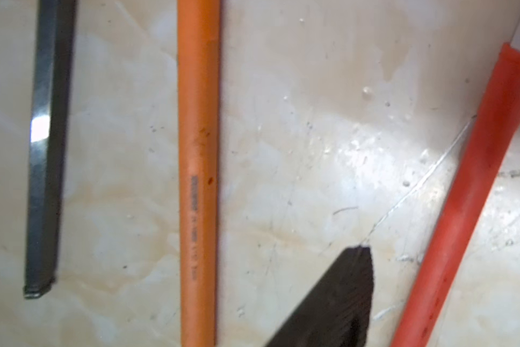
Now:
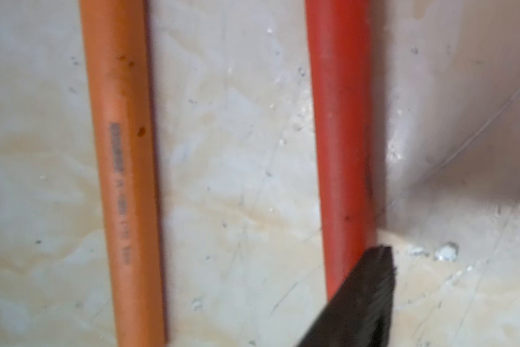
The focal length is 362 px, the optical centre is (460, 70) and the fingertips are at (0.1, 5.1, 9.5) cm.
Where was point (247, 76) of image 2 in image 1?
[272, 131]
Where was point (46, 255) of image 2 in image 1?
[130, 277]
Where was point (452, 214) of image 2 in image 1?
[427, 227]
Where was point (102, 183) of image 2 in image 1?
[181, 219]
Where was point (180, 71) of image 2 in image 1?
[225, 131]
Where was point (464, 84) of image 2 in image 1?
[425, 125]
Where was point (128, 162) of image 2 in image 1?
[200, 203]
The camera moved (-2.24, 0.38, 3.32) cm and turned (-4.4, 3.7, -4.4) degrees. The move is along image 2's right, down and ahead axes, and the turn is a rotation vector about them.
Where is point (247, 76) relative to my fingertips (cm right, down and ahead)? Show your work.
In image 1: (272, 131)
Lens distortion: small, but non-square pixels can throw off triangulation
Depth ≈ 9.6 cm
Right of the camera = (x - centre x) · depth / focal length = (247 - 460) · 9.6 / 362 = -5.6 cm
Down from the camera = (y - centre y) · depth / focal length = (76 - 70) · 9.6 / 362 = 0.2 cm
From the fingertips = (right, down, depth) - fingertips = (-5.6, 0.2, 9.6) - (0.1, 5.1, 9.5) = (-5.7, -4.9, 0.1) cm
Between the fingers? no
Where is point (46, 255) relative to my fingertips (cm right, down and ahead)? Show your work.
In image 1: (130, 277)
Lens distortion: small
Corrected for the turn = (130, 277) rotated by (4.4, -3.7, 4.4) degrees = (84, 226)
Shift in x = 84 - 46 = 38 px
Pixels from centre = 84 - 460 = -376 px
Depth = (focal length · move right - pixels from centre · move ahead) / shift = (362 · (-2.24) - (-376) · 3.32) / 38 = (-810.88 - (-1248.32)) / 38 = 437.44 / 38 = 11.5 cm
Right of the camera ≈ -13.2 cm
Down from the camera ≈ 5.6 cm
From the fingertips = (right, down, depth) - fingertips = (-13.2, 5.6, 11.5) - (0.1, 5.1, 9.5) = (-13.3, 0.5, 2.0) cm
Between the fingers? no
